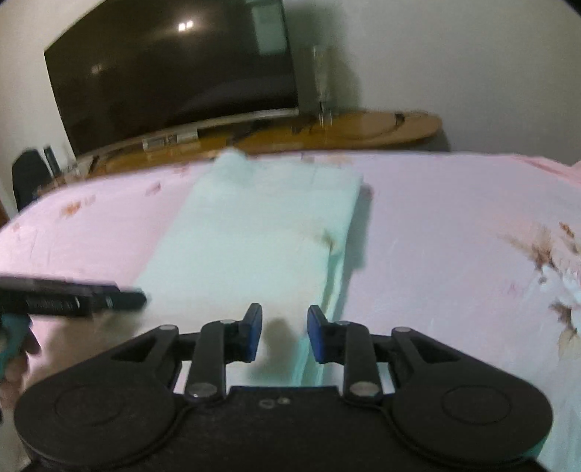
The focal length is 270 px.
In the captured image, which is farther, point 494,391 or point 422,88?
point 422,88

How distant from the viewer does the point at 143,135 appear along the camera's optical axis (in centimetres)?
98.6

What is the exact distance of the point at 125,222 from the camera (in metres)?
0.363

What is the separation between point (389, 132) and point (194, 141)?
27.99 inches

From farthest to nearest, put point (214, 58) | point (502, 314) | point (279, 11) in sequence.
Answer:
point (214, 58), point (279, 11), point (502, 314)

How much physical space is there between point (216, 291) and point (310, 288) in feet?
0.263

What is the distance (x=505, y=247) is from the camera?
0.753 feet

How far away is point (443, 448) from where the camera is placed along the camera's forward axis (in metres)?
0.033

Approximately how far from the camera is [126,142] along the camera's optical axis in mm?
1012

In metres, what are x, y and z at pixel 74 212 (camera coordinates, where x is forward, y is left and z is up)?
(0.437, 0.446, 0.054)

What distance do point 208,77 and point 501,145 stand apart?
124.7 centimetres

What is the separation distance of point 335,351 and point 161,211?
1.143 feet

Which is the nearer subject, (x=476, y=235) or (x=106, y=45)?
(x=476, y=235)

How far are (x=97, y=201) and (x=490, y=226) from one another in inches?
25.80

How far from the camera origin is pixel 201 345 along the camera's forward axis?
0.077 meters

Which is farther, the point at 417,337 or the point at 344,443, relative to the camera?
the point at 417,337

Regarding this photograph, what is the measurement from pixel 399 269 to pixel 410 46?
1.025 metres

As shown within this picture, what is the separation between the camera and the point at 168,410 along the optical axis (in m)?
0.044

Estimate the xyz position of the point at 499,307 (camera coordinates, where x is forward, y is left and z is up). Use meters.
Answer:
(0.176, -0.177, -0.058)

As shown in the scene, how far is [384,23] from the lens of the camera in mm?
772

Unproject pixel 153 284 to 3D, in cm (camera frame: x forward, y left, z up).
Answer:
(24.3, 13.3, -4.6)

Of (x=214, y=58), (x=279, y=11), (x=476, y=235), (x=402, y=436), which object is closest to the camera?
(x=402, y=436)

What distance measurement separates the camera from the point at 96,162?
1.116 m
